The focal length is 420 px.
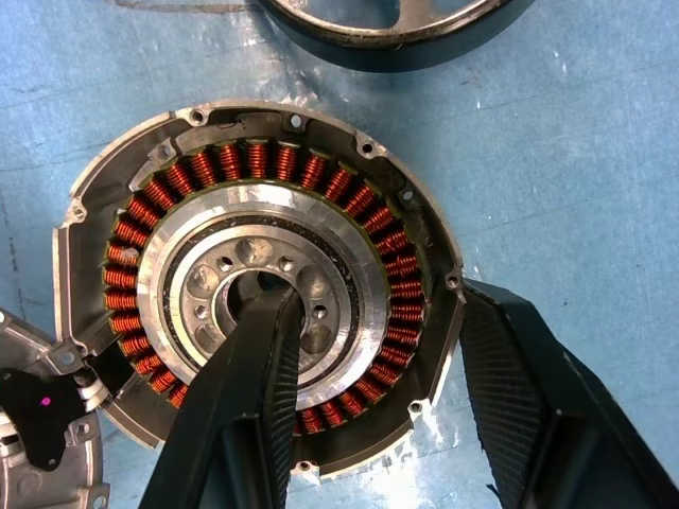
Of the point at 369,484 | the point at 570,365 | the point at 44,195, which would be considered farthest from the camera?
the point at 369,484

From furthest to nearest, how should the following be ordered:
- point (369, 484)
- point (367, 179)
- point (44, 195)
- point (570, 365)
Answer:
point (369, 484) → point (44, 195) → point (367, 179) → point (570, 365)

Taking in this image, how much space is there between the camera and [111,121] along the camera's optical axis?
0.394 ft

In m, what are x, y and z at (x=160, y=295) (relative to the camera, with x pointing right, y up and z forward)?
(-0.046, -0.010, 0.107)

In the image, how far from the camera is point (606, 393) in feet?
0.210

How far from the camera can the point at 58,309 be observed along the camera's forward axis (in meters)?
0.105

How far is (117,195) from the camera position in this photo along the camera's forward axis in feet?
0.358

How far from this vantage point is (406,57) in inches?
4.01

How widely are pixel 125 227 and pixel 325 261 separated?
52 millimetres

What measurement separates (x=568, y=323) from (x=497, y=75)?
0.271 ft

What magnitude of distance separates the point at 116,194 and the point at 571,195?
133 mm

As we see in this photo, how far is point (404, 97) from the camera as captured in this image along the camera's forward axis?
12.2 centimetres

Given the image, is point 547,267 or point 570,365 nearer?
point 570,365

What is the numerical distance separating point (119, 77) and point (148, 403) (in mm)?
93

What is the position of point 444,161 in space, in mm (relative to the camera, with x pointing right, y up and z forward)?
(32, 29, 126)

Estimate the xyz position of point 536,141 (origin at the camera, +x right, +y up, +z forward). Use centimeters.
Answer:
(6.0, 3.5, 12.6)

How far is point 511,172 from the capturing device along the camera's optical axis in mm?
127

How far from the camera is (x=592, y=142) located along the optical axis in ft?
0.413

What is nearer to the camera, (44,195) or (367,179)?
(367,179)

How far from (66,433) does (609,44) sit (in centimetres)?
17.8

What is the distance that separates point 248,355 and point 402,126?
8.4 cm

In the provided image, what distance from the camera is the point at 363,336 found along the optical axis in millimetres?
108

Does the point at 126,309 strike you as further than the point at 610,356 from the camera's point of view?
No
